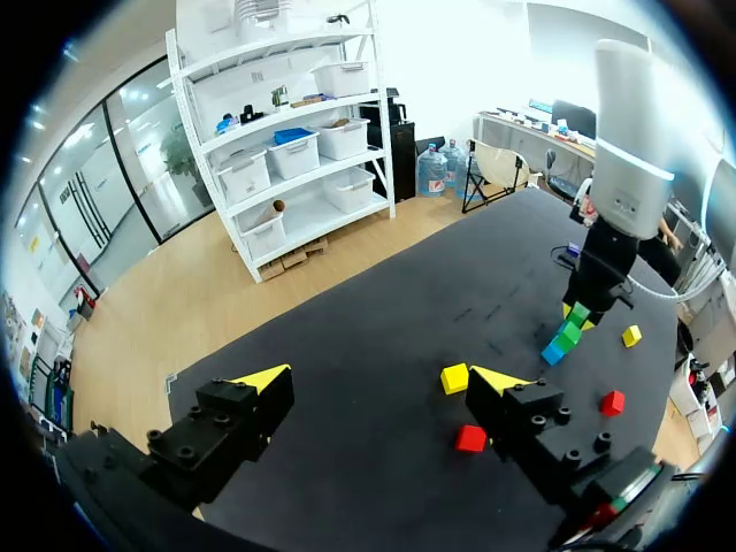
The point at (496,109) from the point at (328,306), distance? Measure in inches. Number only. 124.0
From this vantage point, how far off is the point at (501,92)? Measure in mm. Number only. 2049
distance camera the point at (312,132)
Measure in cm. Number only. 118.3
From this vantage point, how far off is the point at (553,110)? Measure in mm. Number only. 1752
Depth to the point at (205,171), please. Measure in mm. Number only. 906
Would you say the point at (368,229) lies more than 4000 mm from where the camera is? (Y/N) N.
